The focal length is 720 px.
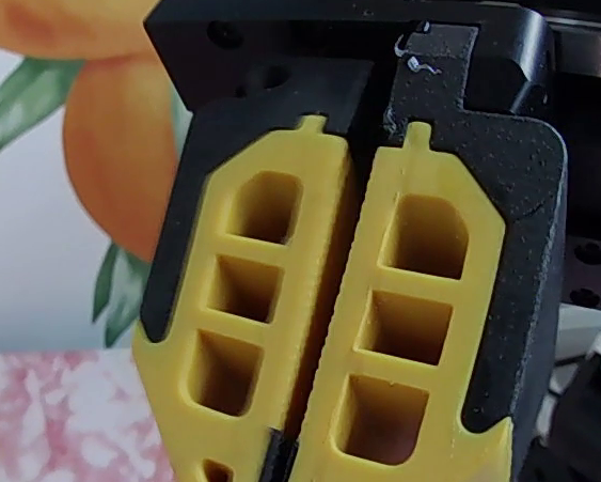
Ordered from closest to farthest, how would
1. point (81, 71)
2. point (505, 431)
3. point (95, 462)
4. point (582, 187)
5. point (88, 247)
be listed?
point (505, 431) < point (582, 187) < point (95, 462) < point (81, 71) < point (88, 247)

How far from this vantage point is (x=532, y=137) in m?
0.087

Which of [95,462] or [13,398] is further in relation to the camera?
[13,398]

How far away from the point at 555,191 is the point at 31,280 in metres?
0.668

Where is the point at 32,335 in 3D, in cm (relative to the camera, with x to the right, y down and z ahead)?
(-27.7, 9.6, 71.1)

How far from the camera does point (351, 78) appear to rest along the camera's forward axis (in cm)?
10.4

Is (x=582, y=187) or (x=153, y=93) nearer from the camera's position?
(x=582, y=187)

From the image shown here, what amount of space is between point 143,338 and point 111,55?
536 millimetres

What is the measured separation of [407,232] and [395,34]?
0.102 feet

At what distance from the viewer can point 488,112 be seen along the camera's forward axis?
0.310 feet

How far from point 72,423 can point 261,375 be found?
54.1 centimetres

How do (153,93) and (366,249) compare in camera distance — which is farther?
(153,93)

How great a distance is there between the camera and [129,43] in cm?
58.8

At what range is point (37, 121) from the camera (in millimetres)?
609

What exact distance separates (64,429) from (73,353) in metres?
0.108

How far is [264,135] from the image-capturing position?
10.4 centimetres

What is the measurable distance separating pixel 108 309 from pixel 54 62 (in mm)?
255

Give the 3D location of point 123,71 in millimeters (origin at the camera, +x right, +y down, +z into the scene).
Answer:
(-149, -148, 599)

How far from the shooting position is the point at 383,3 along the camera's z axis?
106 mm

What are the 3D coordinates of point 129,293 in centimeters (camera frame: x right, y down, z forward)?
(-16.8, 5.1, 70.1)

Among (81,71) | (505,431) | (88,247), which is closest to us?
(505,431)

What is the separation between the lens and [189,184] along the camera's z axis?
0.348ft

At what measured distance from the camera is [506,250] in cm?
8.5
